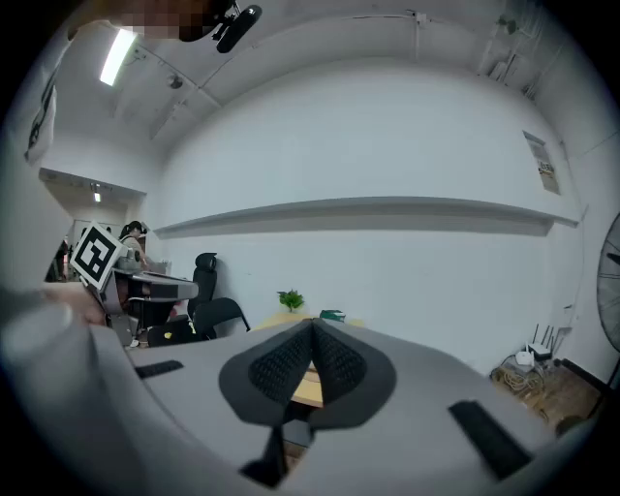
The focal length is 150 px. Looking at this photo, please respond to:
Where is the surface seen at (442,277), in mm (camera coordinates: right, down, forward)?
(818, 188, 739)

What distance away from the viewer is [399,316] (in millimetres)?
811

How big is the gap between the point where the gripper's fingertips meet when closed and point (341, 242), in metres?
0.880

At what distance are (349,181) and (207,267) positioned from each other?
134.7 centimetres

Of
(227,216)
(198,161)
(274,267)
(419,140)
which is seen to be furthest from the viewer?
(198,161)

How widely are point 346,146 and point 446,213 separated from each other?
0.780 meters

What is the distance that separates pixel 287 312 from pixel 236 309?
1.620 ft

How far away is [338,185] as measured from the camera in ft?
2.676

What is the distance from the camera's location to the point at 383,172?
738 millimetres

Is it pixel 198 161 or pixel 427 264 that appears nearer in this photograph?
pixel 427 264

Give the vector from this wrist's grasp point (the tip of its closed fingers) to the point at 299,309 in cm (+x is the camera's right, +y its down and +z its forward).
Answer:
(-8.7, 40.0, 92.0)

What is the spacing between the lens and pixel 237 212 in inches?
43.80

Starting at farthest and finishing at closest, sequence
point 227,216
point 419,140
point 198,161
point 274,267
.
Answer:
point 198,161 > point 227,216 > point 274,267 > point 419,140

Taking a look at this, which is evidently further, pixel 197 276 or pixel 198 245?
pixel 198 245

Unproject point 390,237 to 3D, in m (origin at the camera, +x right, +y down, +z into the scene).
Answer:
(0.494, -0.063, 0.861)

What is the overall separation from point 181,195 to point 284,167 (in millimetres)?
1544

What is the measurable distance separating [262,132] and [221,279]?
142.6 centimetres

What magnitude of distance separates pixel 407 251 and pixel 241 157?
4.866ft

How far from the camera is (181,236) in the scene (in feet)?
5.366

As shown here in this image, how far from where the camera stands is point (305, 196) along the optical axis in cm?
87.6

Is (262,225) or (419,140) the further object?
(262,225)

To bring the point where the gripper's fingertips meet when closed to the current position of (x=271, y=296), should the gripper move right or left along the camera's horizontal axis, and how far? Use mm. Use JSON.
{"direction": "left", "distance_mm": 317}

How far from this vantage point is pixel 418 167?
2.207 feet

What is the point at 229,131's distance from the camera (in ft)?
3.945

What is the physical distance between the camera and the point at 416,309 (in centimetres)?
78.0

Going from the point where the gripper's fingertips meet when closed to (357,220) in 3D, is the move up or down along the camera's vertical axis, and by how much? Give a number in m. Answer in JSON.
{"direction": "up", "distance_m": 0.234}

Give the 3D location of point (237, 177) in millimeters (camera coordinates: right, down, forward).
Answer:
(-627, -588, 1083)
